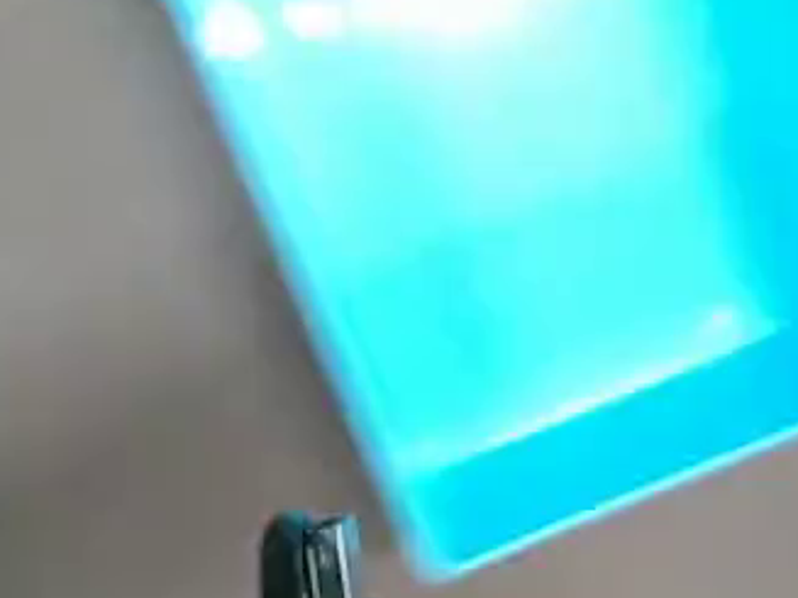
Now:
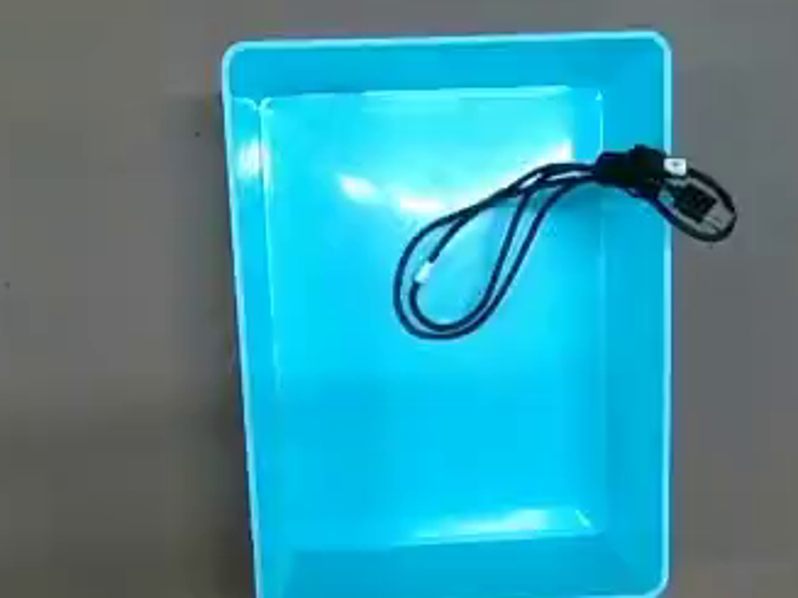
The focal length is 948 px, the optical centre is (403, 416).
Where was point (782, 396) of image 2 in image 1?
out of view
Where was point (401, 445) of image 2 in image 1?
[518, 305]
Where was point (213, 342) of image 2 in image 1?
[250, 263]
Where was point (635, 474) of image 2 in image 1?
out of view
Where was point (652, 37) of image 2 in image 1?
out of view
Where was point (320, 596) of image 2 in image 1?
[494, 523]
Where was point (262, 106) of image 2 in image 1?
out of view
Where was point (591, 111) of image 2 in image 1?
out of view
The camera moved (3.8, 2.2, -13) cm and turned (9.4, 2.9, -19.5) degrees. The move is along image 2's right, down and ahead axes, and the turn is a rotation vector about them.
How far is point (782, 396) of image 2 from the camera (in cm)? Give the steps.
Same point in image 1: out of view, so can't triangulate
Depth ≈ 63.8 cm
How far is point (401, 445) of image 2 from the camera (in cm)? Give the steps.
Same point in image 1: (518, 305)
Lens distortion: small
With the camera's turn undone = (518, 305) rotated by (-9.4, -2.9, 19.5) degrees = (474, 495)
Parallax in x = 474 − 401 = 73 px
Pixels from centre = 474 − 403 = 71 px
Depth = (focal length × move right − pixels from centre × move ahead) / parallax = (948 × 3.8 − 71 × (-13)) / 73 = (3602.4 − (-923)) / 73 = 4525.4 / 73 = 62.0 cm
